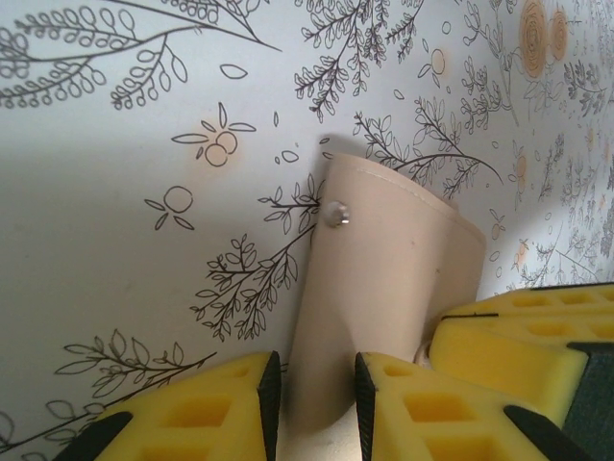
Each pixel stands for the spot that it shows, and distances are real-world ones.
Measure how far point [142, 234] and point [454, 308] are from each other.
Approx. 10.4 cm
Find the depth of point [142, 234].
Approx. 7.3 cm
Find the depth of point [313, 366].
Approx. 9.2 cm
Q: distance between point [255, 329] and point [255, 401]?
Approx. 2.4 cm
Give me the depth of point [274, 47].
Approx. 8.9 cm
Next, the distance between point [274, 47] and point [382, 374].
Approx. 7.7 cm
